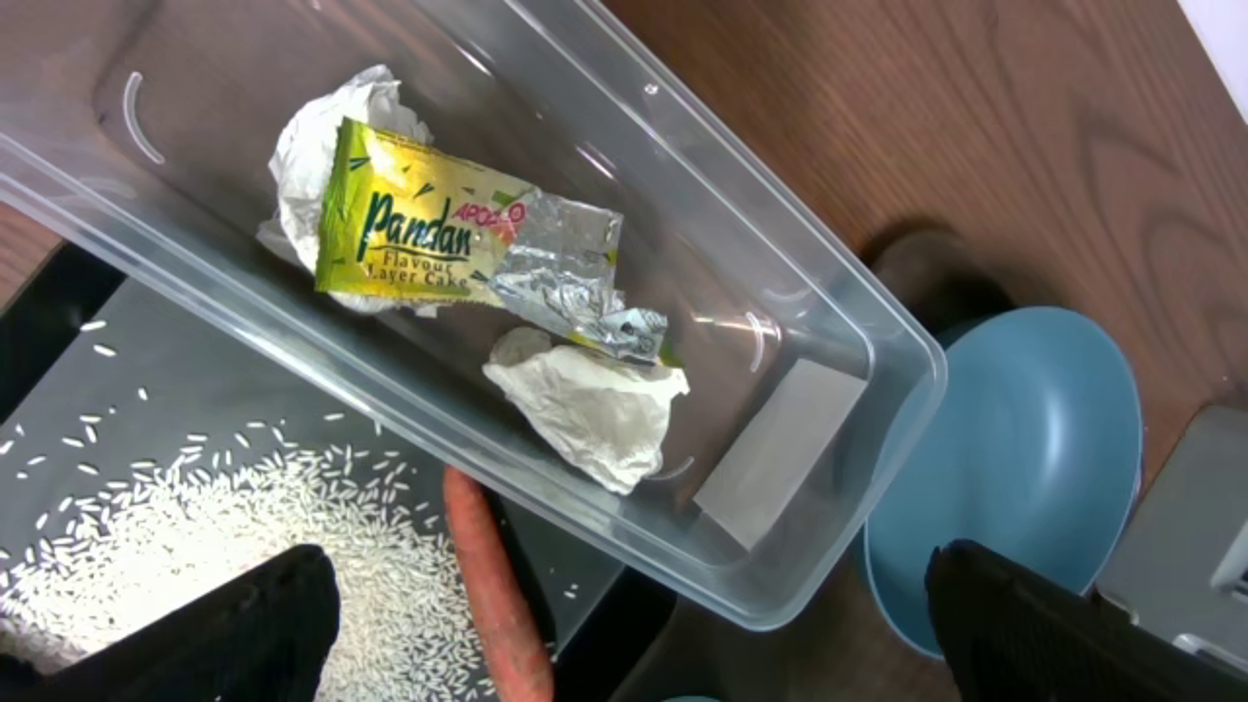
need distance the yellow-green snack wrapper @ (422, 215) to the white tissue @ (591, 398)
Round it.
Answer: 4 in
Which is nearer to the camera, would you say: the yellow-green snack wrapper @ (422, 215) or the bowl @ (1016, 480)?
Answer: the yellow-green snack wrapper
